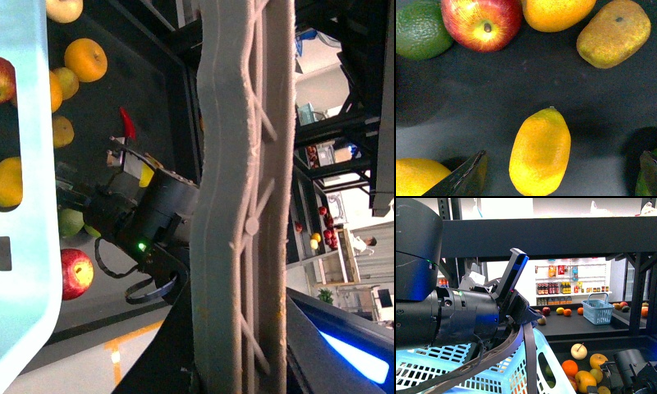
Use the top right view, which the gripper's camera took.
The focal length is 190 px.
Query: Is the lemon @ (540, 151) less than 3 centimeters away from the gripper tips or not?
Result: Nope.
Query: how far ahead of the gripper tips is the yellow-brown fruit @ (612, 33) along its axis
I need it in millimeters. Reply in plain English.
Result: To be level with the yellow-brown fruit @ (612, 33), the gripper must still advance 114 millimeters.
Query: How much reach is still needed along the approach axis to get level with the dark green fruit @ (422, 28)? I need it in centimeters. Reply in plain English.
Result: Measured along the approach axis, the fingertips are short of the dark green fruit @ (422, 28) by 14.3 centimeters.
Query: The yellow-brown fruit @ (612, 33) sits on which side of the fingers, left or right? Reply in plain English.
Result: For alignment with the yellow-brown fruit @ (612, 33), the direction of travel is right.
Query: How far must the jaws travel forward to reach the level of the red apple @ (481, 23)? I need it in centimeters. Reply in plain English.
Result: Along where the gripper points, the separation between its tips and the red apple @ (481, 23) is 12.2 centimeters.
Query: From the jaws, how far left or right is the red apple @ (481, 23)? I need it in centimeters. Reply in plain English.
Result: The left/right gap between the gripper fingers and the red apple @ (481, 23) measures 7.0 centimeters left.
